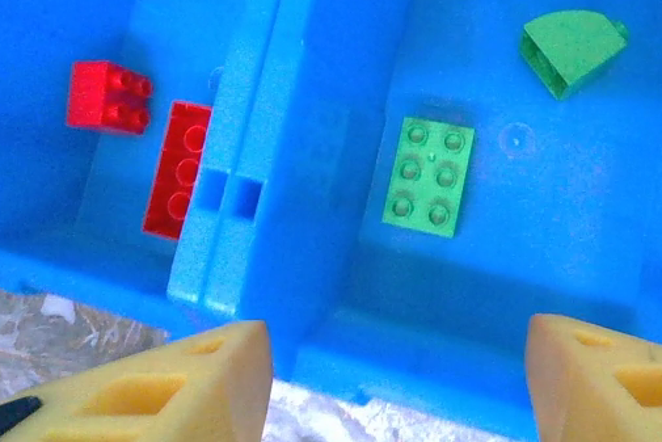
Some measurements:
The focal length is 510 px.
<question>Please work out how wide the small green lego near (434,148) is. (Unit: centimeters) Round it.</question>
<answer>3 centimeters</answer>
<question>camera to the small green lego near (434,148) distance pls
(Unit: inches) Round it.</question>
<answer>9 inches</answer>
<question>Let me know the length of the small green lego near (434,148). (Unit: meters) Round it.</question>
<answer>0.05 meters</answer>
